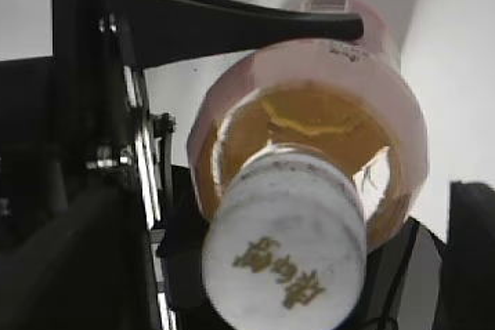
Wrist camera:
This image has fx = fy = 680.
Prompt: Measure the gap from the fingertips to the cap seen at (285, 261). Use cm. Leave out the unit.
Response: 0.5

